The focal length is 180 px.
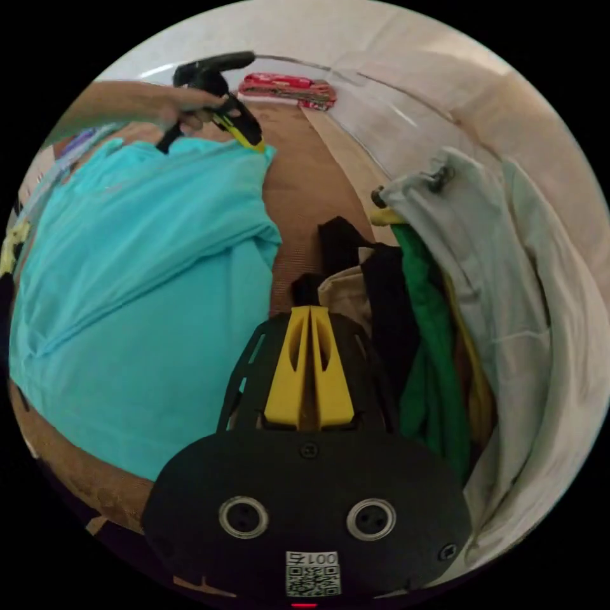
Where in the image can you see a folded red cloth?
(289,88)

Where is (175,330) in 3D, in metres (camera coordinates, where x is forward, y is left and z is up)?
(0.135, 0.118, -0.017)

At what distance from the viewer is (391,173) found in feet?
1.218

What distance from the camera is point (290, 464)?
0.132 feet

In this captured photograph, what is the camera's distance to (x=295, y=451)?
44mm

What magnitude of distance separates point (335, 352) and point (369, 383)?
2.2 cm

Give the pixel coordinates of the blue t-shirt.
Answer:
(126,286)

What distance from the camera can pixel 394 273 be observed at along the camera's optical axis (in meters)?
0.135

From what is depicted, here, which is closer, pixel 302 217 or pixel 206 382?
pixel 206 382

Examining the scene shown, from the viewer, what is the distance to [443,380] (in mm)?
89

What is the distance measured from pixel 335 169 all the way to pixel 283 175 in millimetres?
130

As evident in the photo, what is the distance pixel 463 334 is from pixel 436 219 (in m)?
0.072

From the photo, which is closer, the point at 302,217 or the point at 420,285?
the point at 420,285

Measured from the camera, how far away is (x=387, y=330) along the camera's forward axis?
0.129 metres

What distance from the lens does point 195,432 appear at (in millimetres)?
110

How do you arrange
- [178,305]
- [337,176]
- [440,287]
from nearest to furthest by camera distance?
[440,287] < [178,305] < [337,176]

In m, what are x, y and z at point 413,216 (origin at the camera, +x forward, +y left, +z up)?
(0.095, -0.069, 0.061)

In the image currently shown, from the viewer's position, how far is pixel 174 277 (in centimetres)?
14.9

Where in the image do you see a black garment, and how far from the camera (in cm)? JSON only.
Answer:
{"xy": [307, 289], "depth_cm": 17.1}

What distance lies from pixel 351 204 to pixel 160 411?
36.5 cm
